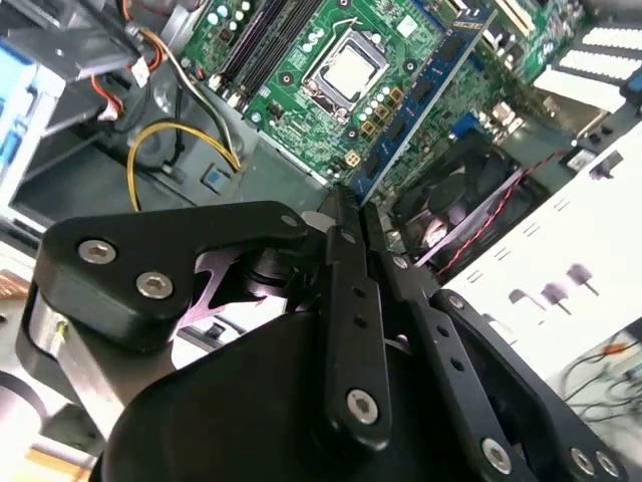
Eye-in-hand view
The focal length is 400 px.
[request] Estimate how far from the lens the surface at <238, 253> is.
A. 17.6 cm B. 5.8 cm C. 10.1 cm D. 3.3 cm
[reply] C
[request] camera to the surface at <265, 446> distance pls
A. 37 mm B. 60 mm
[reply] B
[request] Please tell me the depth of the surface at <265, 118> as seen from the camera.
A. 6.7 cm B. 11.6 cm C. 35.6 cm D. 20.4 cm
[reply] C
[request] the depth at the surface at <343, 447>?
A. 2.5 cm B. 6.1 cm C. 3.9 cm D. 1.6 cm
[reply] B
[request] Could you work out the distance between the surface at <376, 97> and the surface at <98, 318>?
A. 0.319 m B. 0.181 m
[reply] A
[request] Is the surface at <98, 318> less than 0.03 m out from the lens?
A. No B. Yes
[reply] A
